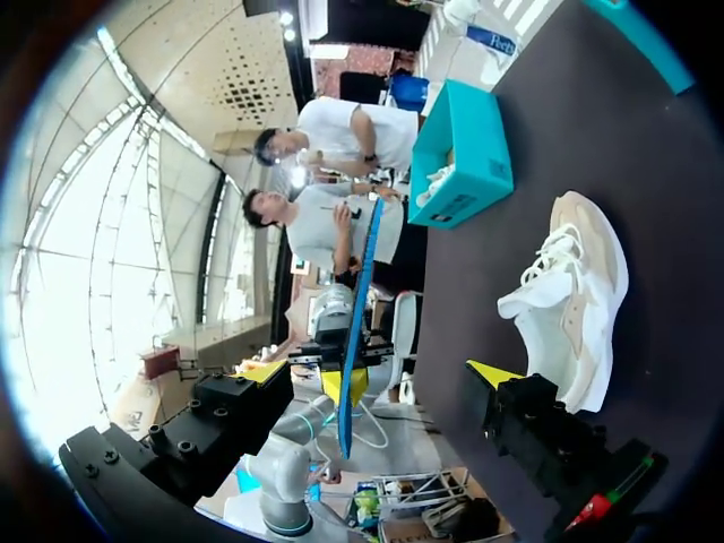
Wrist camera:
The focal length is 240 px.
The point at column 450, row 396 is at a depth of 60.2 cm.
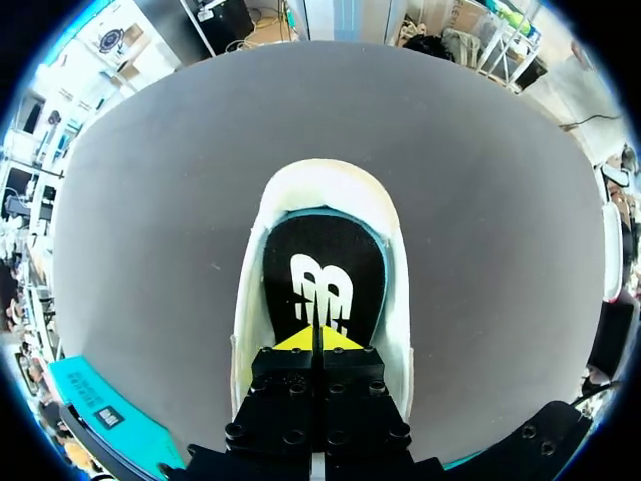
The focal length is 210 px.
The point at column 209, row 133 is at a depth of 20.5 cm.
